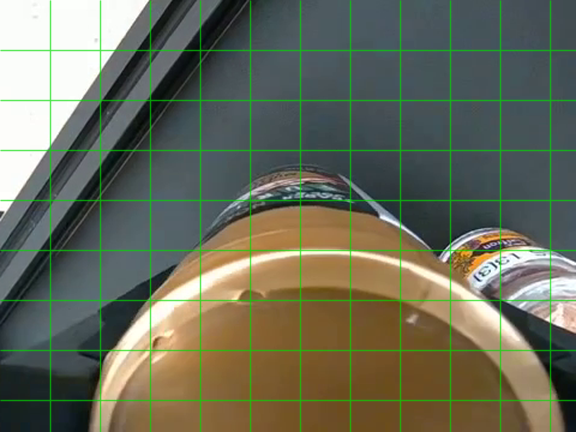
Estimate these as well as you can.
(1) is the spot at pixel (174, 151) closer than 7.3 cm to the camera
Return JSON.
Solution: {"value": false}
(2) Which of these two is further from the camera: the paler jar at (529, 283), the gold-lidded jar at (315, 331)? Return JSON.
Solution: {"value": "paler jar"}
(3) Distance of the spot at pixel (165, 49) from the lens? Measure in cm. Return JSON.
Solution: {"value_cm": 13}
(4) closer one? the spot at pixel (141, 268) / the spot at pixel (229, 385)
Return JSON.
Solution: {"value": "spot at pixel (229, 385)"}
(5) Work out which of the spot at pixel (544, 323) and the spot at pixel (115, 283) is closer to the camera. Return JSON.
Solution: {"value": "spot at pixel (544, 323)"}
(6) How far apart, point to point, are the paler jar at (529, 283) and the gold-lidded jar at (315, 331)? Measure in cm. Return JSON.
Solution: {"value_cm": 8}
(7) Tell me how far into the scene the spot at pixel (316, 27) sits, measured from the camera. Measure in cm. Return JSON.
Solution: {"value_cm": 14}
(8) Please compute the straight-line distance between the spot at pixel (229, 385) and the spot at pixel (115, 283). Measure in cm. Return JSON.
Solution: {"value_cm": 12}
